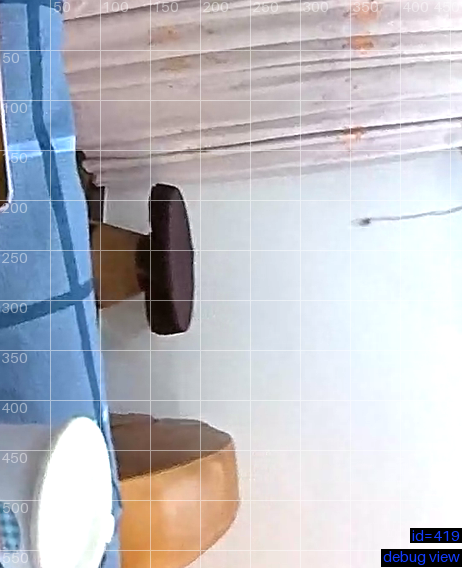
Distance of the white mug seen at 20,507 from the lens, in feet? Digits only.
0.7
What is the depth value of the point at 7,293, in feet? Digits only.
1.0
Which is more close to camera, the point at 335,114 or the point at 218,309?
point at 335,114
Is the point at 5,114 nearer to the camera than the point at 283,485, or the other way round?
point at 5,114
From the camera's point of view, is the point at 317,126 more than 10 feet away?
No.
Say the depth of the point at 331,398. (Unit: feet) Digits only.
7.9
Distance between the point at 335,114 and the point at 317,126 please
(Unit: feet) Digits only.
0.3
